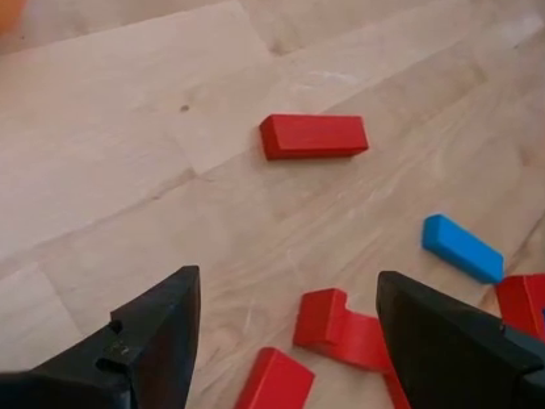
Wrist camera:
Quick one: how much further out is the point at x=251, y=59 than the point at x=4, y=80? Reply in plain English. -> In this image, the point at x=251, y=59 is behind the point at x=4, y=80 by roughly 86 mm.
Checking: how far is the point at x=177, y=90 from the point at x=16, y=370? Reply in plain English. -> The actual distance between the point at x=177, y=90 and the point at x=16, y=370 is close to 165 mm.
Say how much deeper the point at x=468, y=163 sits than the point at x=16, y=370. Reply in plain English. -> In this image, the point at x=468, y=163 is behind the point at x=16, y=370 by roughly 218 mm.
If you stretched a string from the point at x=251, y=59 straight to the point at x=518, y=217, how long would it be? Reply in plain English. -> In the real scene, the point at x=251, y=59 and the point at x=518, y=217 are separated by 293 mm, point to point.
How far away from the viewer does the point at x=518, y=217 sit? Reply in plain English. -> The point at x=518, y=217 lies at roughly 406 mm from the camera.
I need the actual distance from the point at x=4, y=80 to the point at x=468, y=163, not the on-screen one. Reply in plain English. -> The segment joining the point at x=4, y=80 and the point at x=468, y=163 has a length of 356 mm.
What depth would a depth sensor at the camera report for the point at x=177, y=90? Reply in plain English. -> The distance from the camera to the point at x=177, y=90 is 247 mm.
